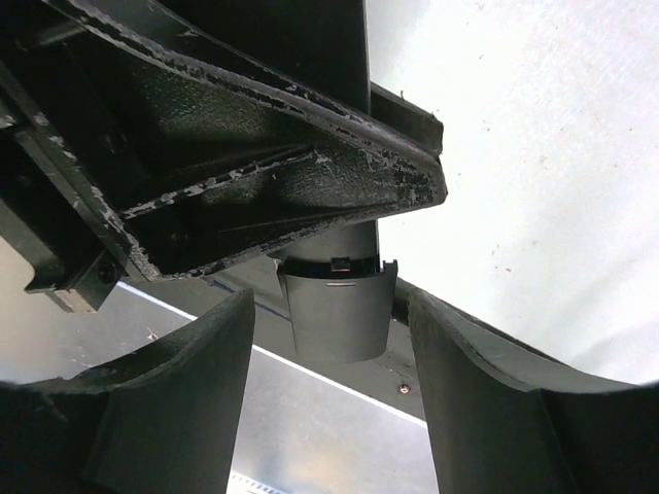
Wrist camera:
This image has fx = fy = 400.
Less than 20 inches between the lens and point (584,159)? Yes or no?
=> yes
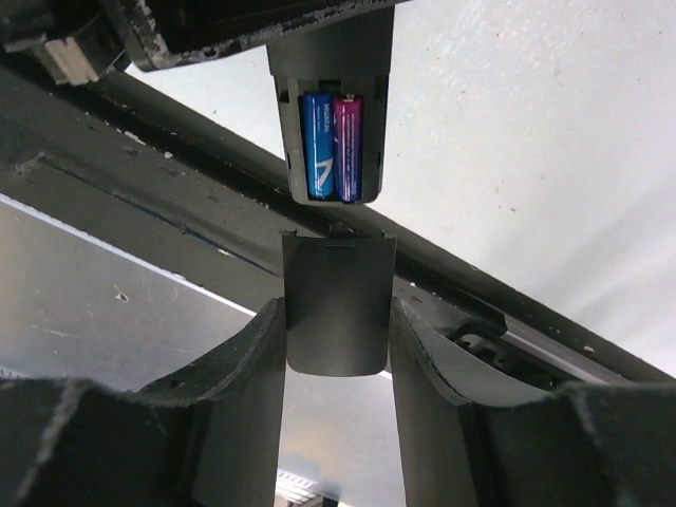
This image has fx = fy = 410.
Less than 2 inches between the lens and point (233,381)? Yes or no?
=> no
